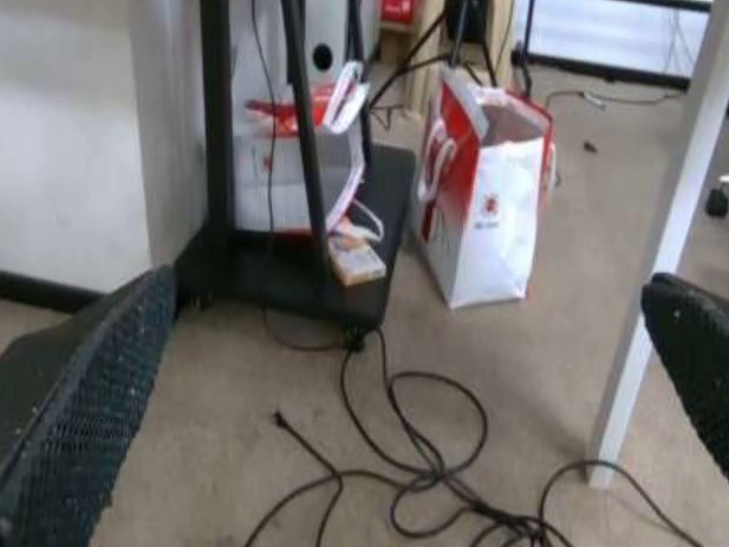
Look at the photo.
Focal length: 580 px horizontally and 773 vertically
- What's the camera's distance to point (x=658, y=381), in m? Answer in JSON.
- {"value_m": 1.118}
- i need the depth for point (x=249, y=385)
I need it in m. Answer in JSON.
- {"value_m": 1.035}
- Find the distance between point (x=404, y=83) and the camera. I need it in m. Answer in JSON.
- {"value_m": 2.317}
